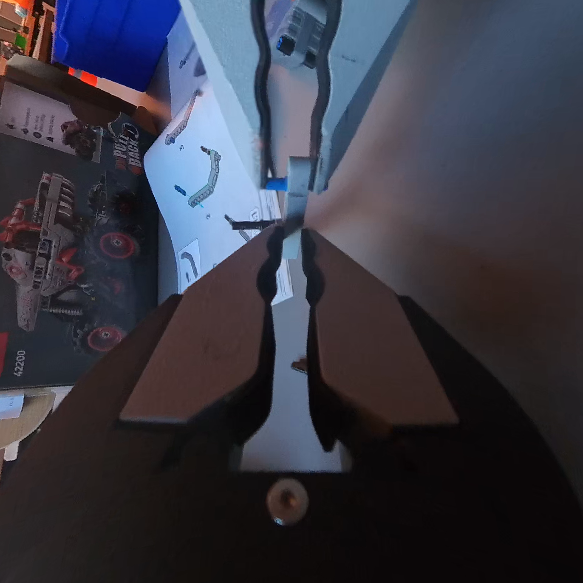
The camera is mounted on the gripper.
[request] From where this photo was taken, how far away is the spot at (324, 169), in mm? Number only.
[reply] 118
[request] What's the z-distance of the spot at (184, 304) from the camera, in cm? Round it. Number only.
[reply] 9
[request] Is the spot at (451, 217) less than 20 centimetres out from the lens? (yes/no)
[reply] Yes.
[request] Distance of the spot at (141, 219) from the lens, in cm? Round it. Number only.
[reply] 34
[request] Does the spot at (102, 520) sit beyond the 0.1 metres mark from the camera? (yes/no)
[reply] No.
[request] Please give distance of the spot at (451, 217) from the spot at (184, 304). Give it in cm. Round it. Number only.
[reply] 11
